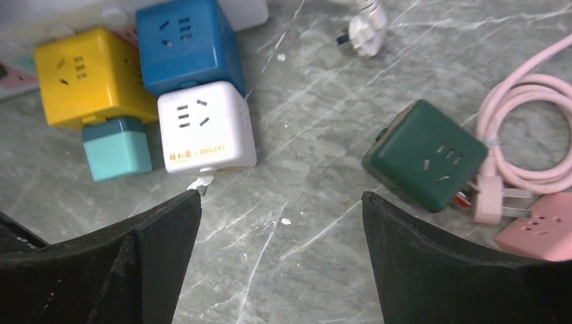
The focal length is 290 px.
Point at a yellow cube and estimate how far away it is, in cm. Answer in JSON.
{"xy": [88, 65], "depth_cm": 20.9}
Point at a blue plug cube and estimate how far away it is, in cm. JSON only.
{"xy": [116, 146], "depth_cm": 22.3}
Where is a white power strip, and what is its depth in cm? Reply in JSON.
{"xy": [38, 21], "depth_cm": 19.7}
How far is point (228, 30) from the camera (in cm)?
22.5
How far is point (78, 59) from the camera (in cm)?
21.0
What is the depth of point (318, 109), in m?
0.252
